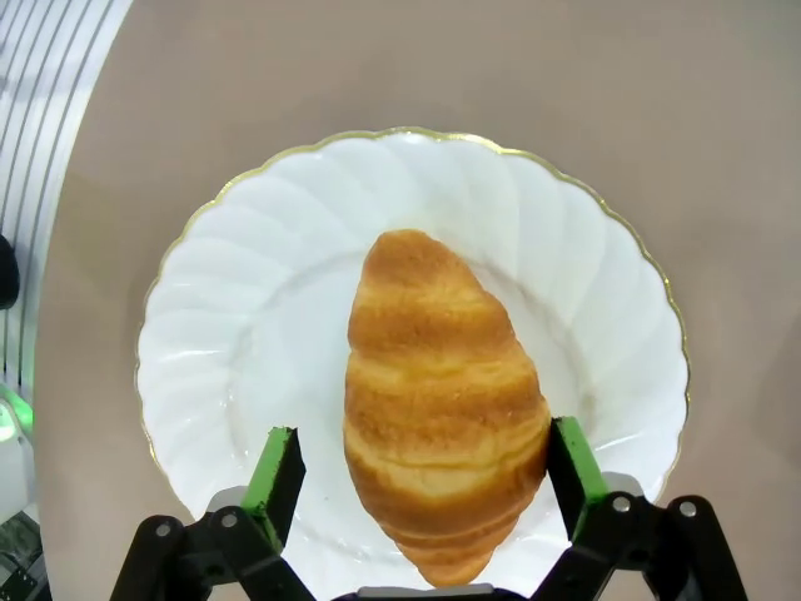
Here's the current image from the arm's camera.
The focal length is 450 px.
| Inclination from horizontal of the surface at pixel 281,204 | 13 degrees |
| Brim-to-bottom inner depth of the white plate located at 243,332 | 0.9 cm |
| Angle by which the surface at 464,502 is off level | 11 degrees |
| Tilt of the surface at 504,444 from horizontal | 32 degrees |
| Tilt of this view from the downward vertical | 16 degrees |
